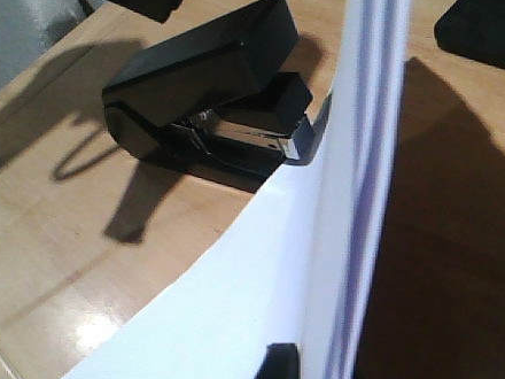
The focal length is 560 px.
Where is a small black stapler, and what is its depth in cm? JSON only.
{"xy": [203, 105], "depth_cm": 23.5}
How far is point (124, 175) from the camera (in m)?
0.324
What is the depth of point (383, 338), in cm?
22.8
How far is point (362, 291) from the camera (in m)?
0.099
